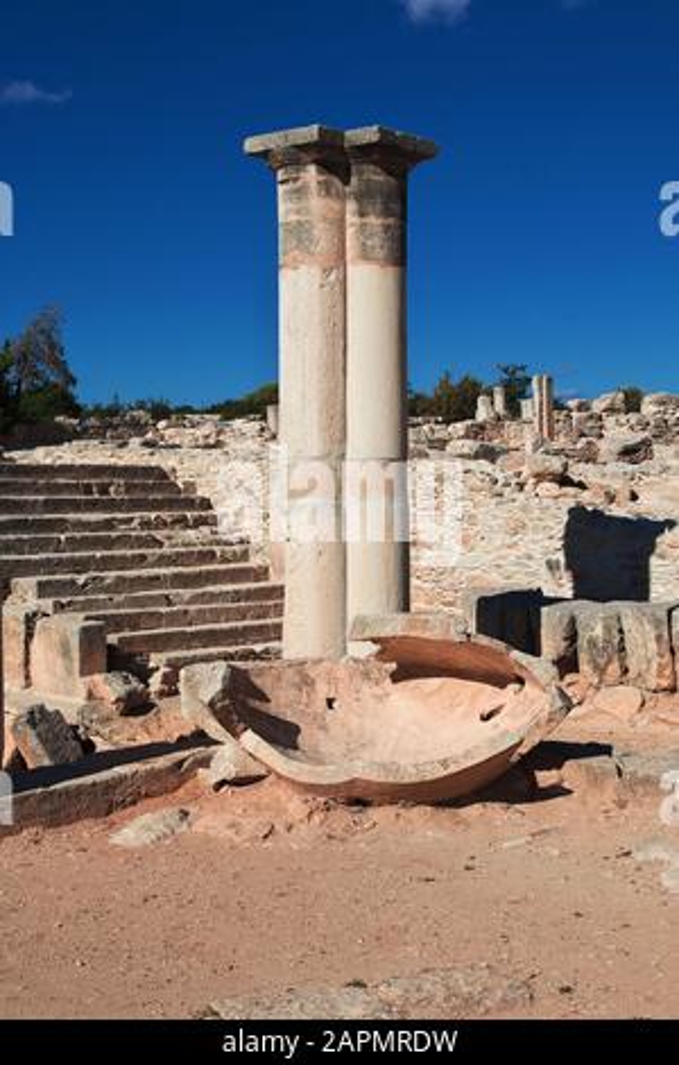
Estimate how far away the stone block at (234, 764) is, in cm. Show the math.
Edges: (202, 771), (266, 771)
Actual size ≈ 34.4 cm
Size in the image = 266 − 202 = 64 px
Focal length ≈ 1200 px
Distance = focal length × actual size ÷ size in the image = 1200 × 34.4 ÷ 64 = 645.0 cm
